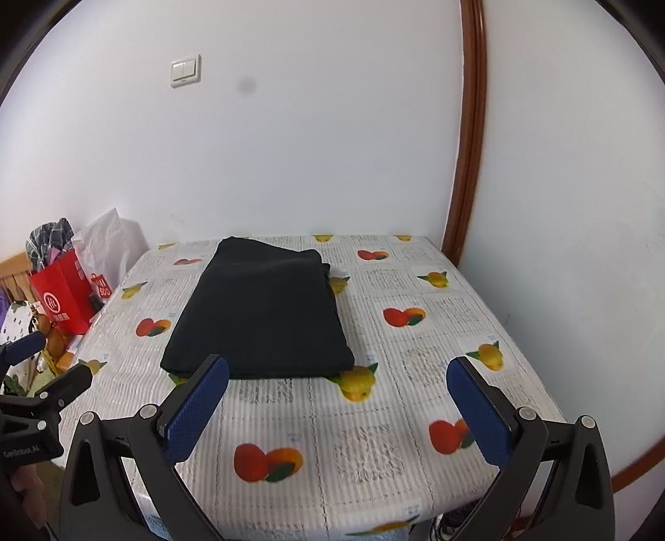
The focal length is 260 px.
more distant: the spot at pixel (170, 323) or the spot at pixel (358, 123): the spot at pixel (358, 123)
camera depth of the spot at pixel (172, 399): 2.9 inches
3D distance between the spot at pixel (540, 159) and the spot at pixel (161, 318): 36.0 inches
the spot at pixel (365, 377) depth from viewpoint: 15.0 inches
